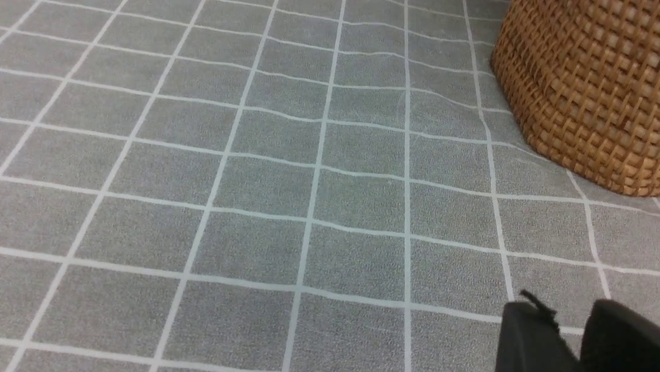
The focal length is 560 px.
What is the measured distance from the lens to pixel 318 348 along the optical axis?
0.673 feet

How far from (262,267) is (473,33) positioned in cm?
26.1

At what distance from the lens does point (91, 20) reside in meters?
0.340

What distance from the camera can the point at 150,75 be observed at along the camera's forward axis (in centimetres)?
31.1

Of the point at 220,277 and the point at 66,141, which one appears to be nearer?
the point at 220,277

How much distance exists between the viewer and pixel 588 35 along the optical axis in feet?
0.912

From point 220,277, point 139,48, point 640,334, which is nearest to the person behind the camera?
point 640,334

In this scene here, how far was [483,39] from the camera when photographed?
401 millimetres

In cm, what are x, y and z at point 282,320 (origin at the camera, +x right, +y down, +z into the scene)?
(-1.8, 5.1, 21.1)

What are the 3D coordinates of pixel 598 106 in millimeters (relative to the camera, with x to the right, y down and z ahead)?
(136, -40, 284)

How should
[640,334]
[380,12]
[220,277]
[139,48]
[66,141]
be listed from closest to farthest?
[640,334], [220,277], [66,141], [139,48], [380,12]

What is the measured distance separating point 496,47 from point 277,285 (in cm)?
23.9

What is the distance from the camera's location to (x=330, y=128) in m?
0.301

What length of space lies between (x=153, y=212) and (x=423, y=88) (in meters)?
0.181

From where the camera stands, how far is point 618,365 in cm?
10.1

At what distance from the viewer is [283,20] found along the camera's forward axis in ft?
1.232

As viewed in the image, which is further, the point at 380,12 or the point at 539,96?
the point at 380,12

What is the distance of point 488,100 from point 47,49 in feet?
0.830

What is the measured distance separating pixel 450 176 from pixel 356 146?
0.051m

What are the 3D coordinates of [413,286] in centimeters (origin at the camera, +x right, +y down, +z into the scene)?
(3.5, 4.2, 23.2)

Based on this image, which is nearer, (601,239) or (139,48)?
(601,239)

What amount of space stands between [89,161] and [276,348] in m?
0.125

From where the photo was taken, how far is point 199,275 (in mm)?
221
